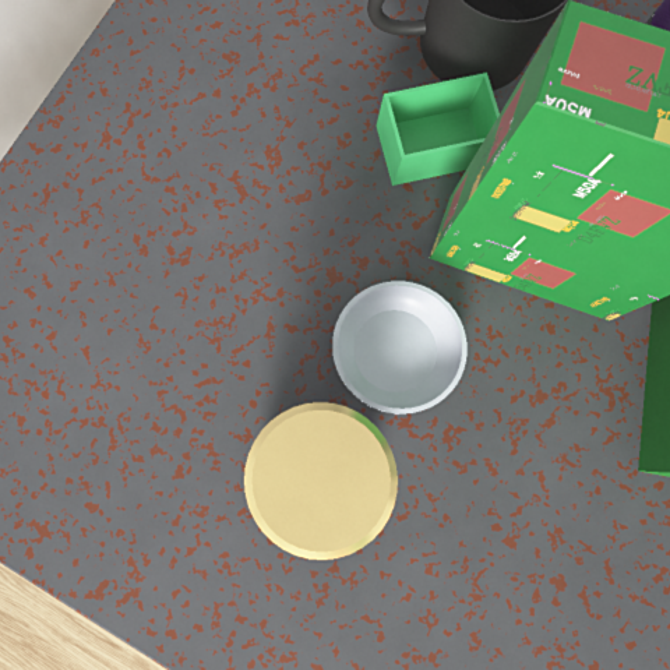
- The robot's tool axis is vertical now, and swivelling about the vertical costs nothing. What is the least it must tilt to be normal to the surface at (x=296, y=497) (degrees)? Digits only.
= 0
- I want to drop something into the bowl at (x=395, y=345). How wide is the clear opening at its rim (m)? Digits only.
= 0.080
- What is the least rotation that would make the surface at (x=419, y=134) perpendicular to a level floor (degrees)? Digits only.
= 90
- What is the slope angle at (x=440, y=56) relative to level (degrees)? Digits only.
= 88
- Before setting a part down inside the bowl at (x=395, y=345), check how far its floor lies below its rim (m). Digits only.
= 0.018
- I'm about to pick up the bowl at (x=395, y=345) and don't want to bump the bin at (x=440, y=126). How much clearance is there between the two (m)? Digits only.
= 0.076
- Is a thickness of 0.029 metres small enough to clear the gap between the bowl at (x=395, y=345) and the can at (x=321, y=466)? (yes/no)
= No.
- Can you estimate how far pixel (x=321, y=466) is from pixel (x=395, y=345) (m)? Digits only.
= 0.141
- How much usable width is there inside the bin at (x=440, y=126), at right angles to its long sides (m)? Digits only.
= 0.042
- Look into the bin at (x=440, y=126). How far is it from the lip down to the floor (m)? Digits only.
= 0.038
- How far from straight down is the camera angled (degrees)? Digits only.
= 11
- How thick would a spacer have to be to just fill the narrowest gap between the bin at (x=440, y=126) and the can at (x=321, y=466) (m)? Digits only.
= 0.169
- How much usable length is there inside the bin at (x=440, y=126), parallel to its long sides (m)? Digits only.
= 0.065
